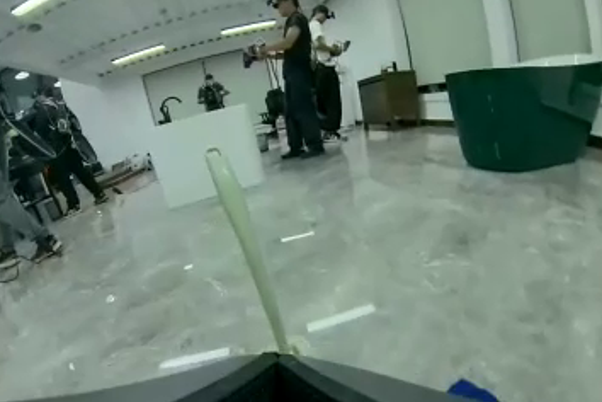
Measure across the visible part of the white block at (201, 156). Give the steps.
Real span ≈ 70.6 cm
Edges: (156, 169), (256, 141)
Span in pixels = sqrt((256 - 156)^2 + (169 - 141)^2) = 104 px
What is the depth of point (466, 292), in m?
0.483
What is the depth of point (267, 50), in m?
1.932
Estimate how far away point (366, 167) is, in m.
1.604
